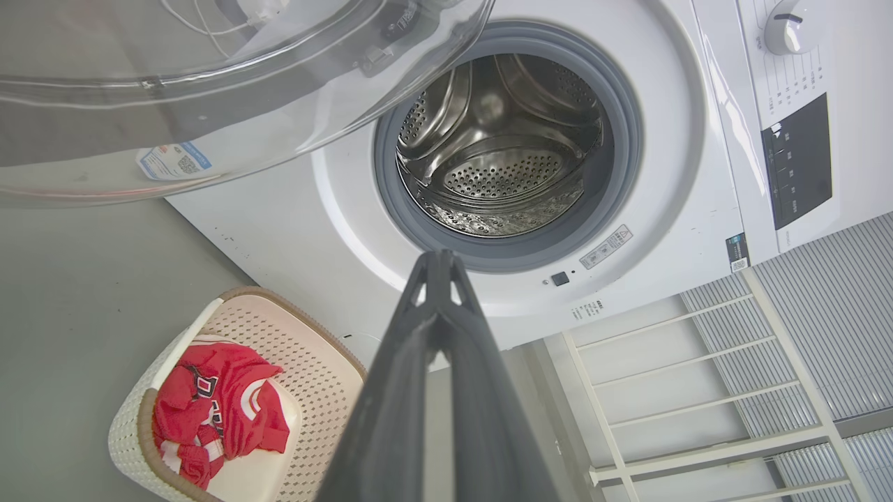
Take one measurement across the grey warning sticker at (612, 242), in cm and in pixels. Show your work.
Actual span ~ 8.2 cm
Opposite edges: (584, 266), (628, 230)
Span in pixels = sqrt((628 - 584)**2 + (266 - 230)**2) = 57 px
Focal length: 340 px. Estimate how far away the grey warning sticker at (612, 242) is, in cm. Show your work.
Depth = focal length * actual span / span in pixels = 340 * 8.2 / 57 = 48.9 cm
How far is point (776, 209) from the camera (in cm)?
44.3
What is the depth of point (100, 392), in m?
0.386
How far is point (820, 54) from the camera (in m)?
0.356
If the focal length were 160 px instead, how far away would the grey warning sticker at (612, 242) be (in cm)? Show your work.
Depth = focal length * actual span / span in pixels = 160 * 8.2 / 57 = 23.0 cm
